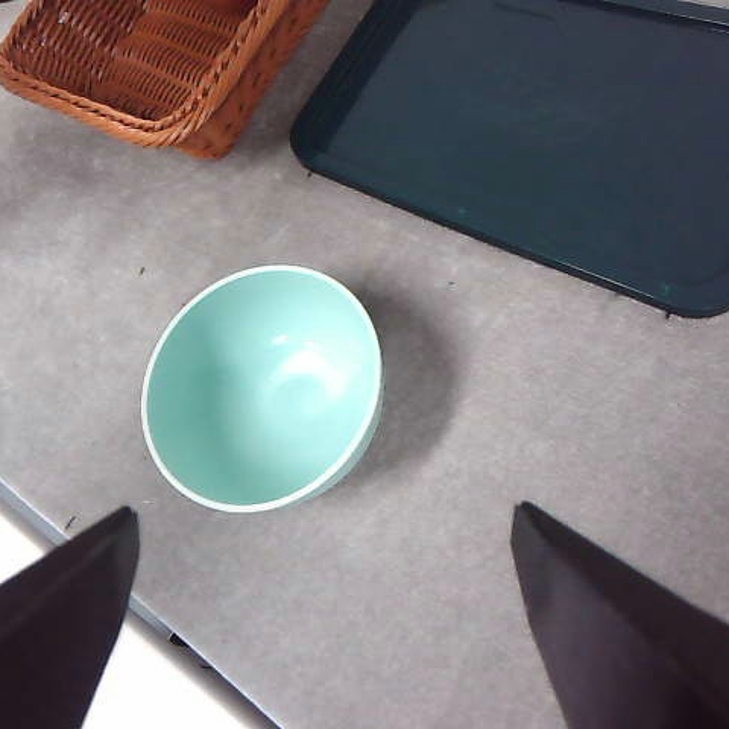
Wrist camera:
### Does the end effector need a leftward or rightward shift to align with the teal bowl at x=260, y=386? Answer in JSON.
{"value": "left"}

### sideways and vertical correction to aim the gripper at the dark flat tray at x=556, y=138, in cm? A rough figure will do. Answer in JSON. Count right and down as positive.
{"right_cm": 12, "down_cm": -5}

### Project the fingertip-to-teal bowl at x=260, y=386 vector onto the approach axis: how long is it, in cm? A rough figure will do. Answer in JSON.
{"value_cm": 23}

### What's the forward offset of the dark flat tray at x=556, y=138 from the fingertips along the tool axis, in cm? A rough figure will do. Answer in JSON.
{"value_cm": 28}

